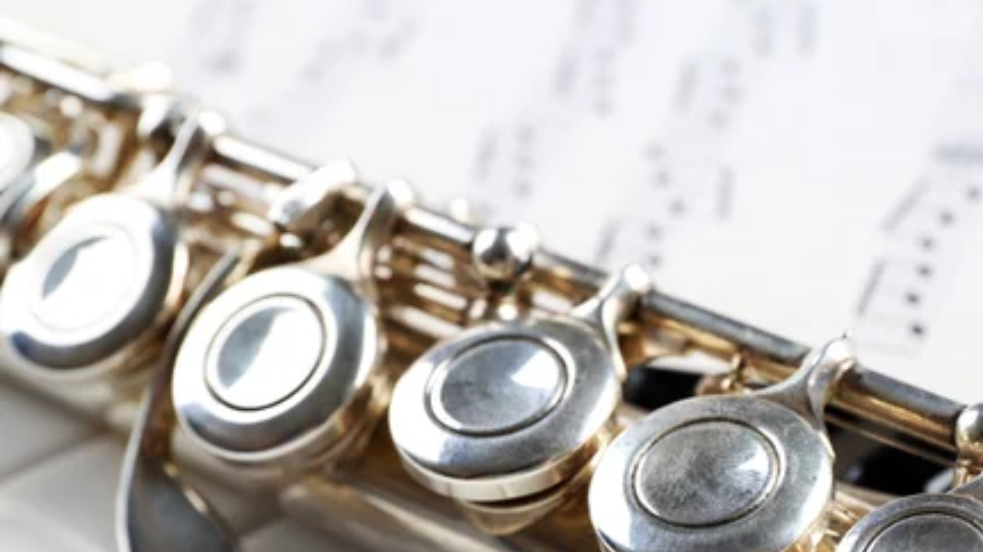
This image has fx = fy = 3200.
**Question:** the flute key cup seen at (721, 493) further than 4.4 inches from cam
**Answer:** Yes.

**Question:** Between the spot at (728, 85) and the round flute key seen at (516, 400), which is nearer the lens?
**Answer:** Closer: the round flute key seen at (516, 400)

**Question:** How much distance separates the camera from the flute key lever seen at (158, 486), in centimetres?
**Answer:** Maybe 26.2 centimetres.

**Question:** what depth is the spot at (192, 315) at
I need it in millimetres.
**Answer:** 260 millimetres.

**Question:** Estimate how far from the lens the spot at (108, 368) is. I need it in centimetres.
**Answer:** The spot at (108, 368) sits about 26.3 centimetres away.

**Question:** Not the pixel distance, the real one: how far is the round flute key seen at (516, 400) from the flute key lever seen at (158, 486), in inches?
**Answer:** 1.5 inches or so.

